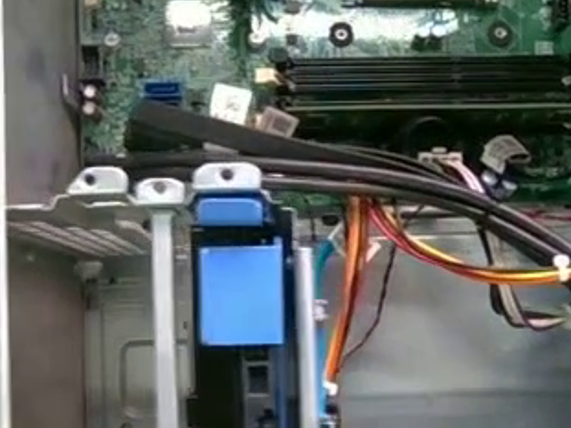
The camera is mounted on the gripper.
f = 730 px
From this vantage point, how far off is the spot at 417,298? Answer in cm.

34.7 cm

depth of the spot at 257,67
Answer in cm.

34.8 cm

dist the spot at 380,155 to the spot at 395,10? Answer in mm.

102 mm

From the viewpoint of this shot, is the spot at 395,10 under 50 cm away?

Yep

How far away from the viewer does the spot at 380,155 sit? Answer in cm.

28.1 cm

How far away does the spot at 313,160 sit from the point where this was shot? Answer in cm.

27.0 cm

